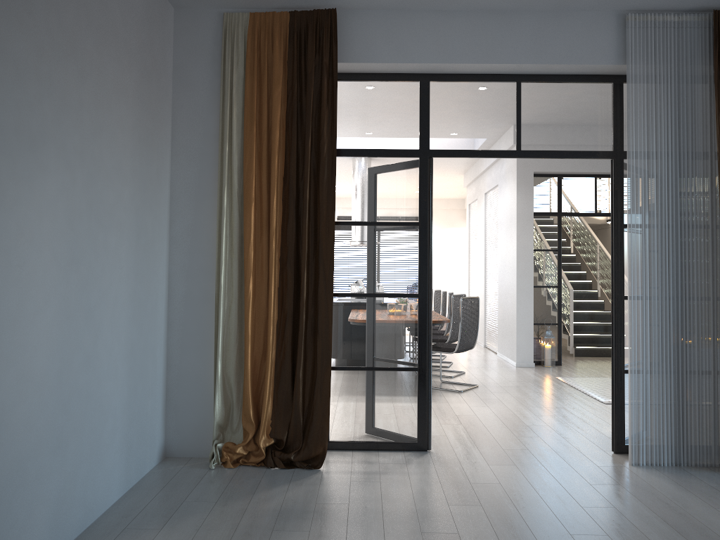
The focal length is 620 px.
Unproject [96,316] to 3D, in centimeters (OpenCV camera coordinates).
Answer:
(-132, 32, 312)

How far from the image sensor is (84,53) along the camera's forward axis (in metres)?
2.96

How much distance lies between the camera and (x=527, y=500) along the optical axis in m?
3.47

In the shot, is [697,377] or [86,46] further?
[697,377]

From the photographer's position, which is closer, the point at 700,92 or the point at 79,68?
the point at 79,68

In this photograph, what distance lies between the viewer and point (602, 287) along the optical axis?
11.1 meters

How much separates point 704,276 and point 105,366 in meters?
3.79

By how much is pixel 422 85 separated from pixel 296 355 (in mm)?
2112

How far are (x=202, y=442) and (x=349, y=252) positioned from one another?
64.9 inches

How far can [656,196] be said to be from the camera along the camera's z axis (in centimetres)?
422

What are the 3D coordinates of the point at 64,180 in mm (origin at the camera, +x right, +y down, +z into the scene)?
(-1317, -327, 2776)

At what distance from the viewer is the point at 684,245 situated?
4.20 meters

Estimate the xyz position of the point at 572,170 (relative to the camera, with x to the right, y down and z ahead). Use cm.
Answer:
(296, -116, 866)

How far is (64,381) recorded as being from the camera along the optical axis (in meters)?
2.79

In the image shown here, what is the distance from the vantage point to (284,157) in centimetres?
422

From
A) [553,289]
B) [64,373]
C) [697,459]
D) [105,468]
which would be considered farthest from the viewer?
[553,289]

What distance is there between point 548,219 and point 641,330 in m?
4.82

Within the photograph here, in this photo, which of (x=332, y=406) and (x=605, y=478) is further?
(x=332, y=406)

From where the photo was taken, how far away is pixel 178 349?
4237 mm

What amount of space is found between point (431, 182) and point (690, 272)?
1.84 m

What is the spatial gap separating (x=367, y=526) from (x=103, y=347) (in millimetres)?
1614

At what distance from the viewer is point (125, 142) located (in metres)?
3.48

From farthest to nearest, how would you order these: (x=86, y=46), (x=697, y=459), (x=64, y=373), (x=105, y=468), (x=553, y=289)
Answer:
(x=553, y=289), (x=697, y=459), (x=105, y=468), (x=86, y=46), (x=64, y=373)
